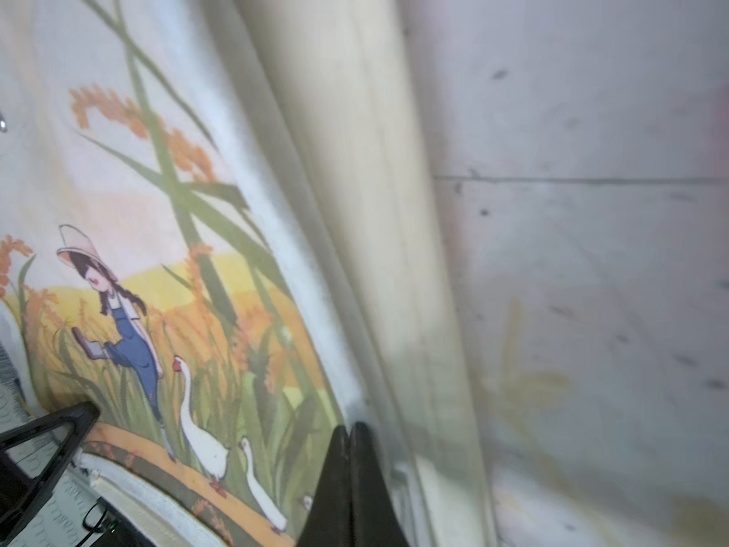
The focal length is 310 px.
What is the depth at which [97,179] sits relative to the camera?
107 millimetres

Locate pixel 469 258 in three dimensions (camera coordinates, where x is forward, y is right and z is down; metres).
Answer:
(0.070, 0.023, -0.003)

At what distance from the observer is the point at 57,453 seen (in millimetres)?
213

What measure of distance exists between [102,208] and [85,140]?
0.025 metres

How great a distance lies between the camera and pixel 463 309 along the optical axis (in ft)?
0.248

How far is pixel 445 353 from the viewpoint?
0.082 m

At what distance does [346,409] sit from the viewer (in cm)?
9.6

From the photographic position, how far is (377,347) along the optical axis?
0.298 ft

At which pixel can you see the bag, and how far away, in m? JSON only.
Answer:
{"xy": [125, 284], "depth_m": 0.132}

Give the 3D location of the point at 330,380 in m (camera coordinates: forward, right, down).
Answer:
(0.097, -0.011, 0.031)

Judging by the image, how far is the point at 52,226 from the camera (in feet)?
0.472

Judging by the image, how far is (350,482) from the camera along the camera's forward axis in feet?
0.236

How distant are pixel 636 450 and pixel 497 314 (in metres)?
0.038

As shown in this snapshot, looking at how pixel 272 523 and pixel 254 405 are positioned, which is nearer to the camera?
pixel 254 405

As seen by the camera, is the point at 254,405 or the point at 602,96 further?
the point at 254,405

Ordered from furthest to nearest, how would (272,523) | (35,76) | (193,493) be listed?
(193,493) → (272,523) → (35,76)

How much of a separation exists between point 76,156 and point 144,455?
0.191 metres

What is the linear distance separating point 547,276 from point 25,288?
306mm
